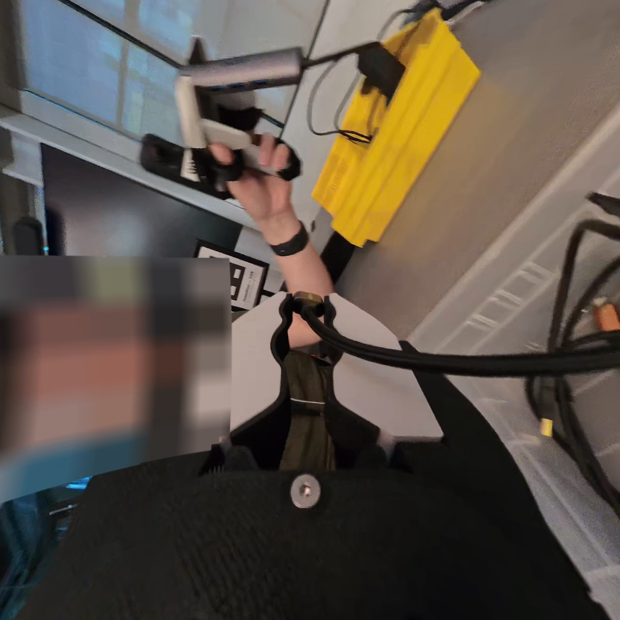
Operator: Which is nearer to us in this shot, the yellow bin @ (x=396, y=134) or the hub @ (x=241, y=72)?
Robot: the hub
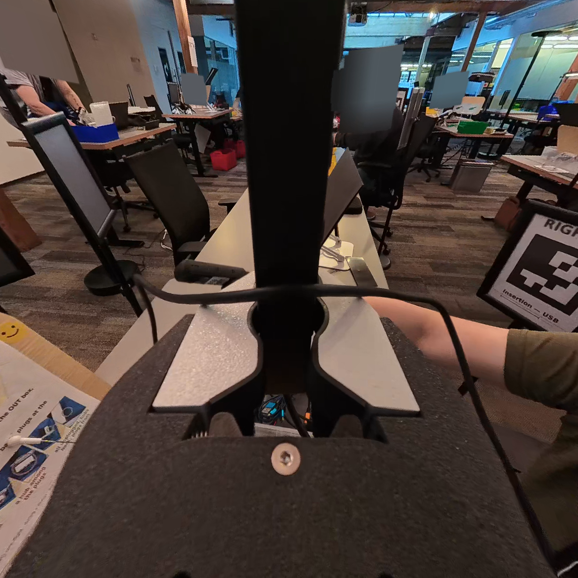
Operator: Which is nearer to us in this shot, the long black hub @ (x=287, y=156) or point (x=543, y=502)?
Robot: the long black hub @ (x=287, y=156)
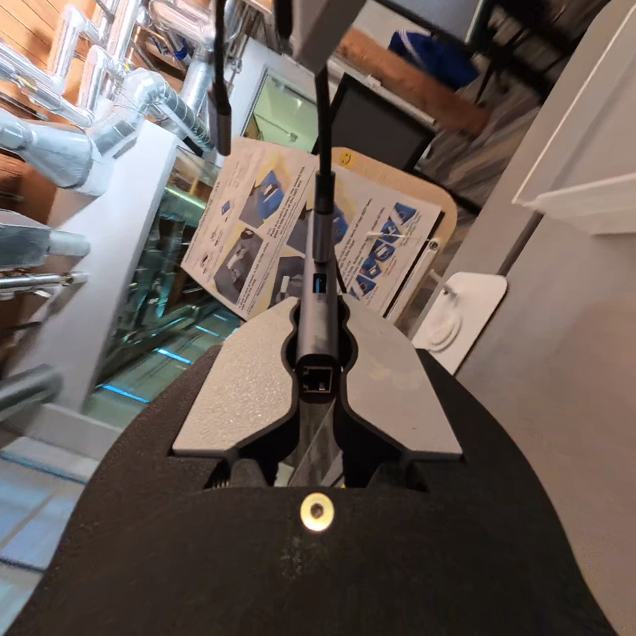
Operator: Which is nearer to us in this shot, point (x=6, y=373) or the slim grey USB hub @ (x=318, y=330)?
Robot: the slim grey USB hub @ (x=318, y=330)
